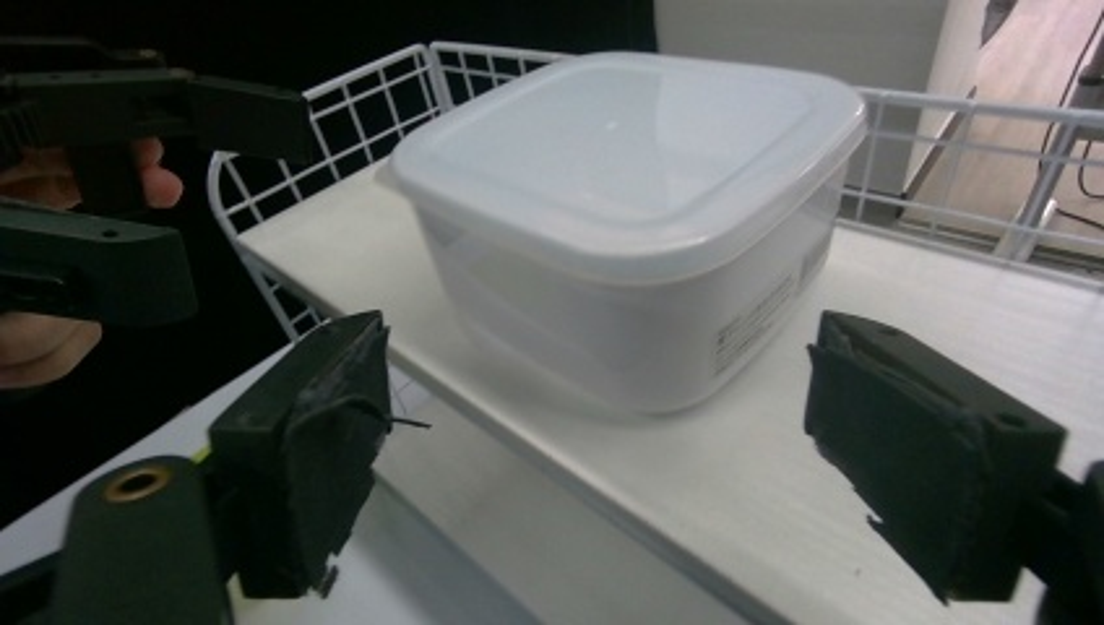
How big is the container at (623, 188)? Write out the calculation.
Real size ≈ 12.5 cm
Edges: (415, 207), (824, 252)
Apparent size = √((824 − 415)² + (252 − 207)²) = 411 px
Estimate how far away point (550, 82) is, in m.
0.217
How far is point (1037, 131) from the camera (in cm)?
173.4
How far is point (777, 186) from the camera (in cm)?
13.6
